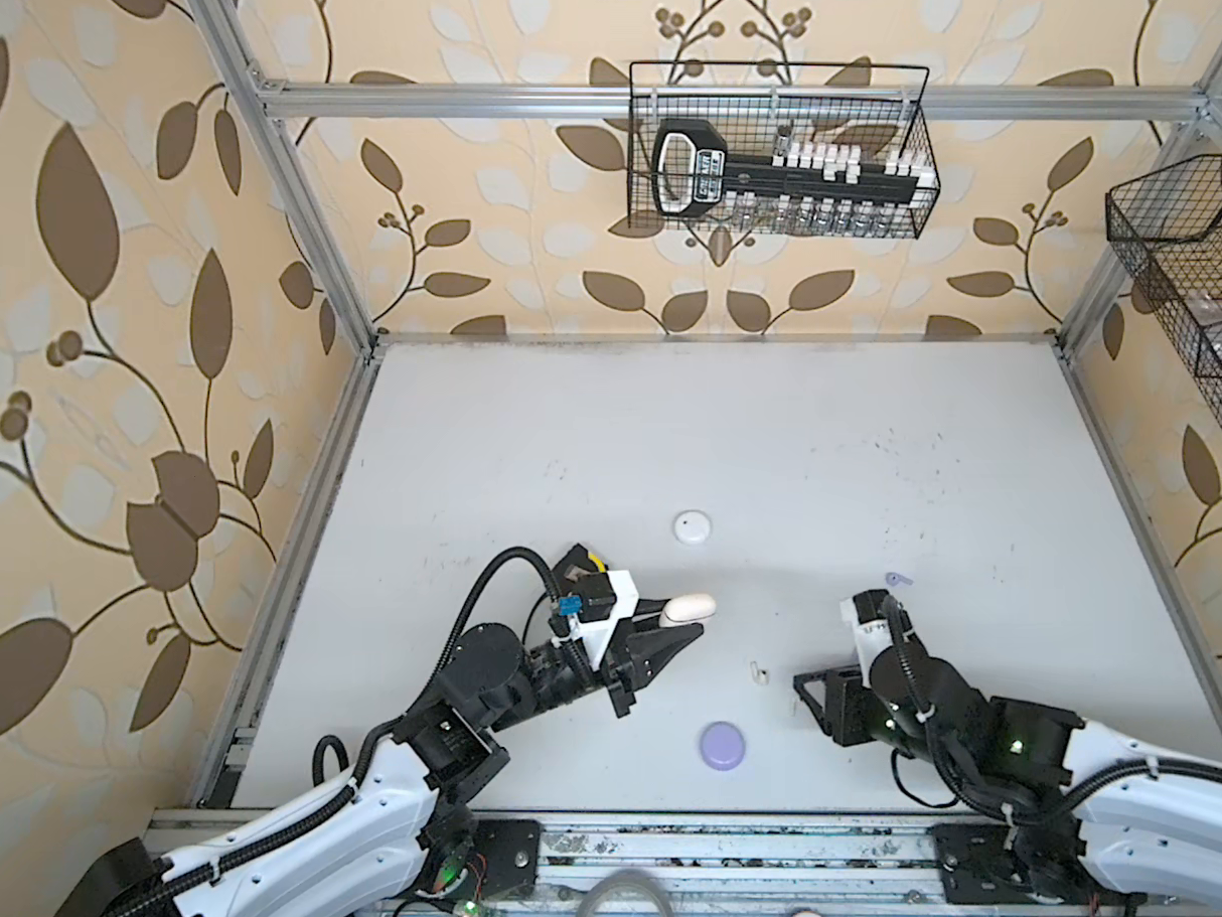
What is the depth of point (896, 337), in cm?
124.9
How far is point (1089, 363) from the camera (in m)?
1.239
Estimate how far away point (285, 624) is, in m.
0.938
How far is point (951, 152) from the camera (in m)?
1.003
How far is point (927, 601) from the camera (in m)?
0.979
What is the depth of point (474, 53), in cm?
90.4
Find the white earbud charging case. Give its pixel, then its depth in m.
(692, 526), 0.984 m
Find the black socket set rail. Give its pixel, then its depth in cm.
(694, 175), 85.7 cm
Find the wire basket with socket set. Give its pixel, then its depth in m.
(716, 150), 0.826 m
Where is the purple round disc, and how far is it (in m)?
(722, 746), 0.817 m
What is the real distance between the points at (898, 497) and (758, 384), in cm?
31.2
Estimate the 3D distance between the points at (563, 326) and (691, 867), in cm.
81.4
